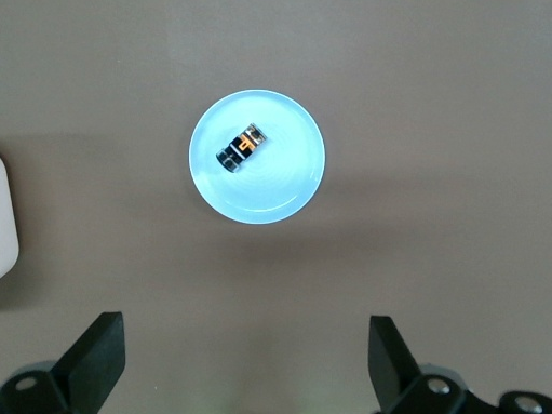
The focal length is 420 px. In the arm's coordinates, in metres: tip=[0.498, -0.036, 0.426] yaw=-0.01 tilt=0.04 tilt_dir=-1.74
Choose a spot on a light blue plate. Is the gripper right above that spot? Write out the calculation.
Light blue plate: pixel (277, 182)
Where the gripper would land: (269, 169)
Gap right in the picture ≈ 0.011 m
Gap up in the picture ≈ -0.018 m
Picture right, in the arm's axes = (cos(yaw), sin(yaw)) = (cos(-0.01), sin(-0.01)) = (1.000, -0.010)
Picture up, in the arm's axes = (-sin(yaw), cos(yaw)) = (0.010, 1.000)
Move = gap right × picture right + gap up × picture up = 0.011 × (1.000, -0.010) + (-0.018) × (0.010, 1.000) = (0.011, -0.018) m
Target = tip + move = (0.498, -0.036) + (0.011, -0.018) = (0.509, -0.054) m
Length of the move = √(0.011² + (-0.018)²) = 0.021 m
Lined up (within 0.02 m)? 0.021 ≥ 0.02, so no
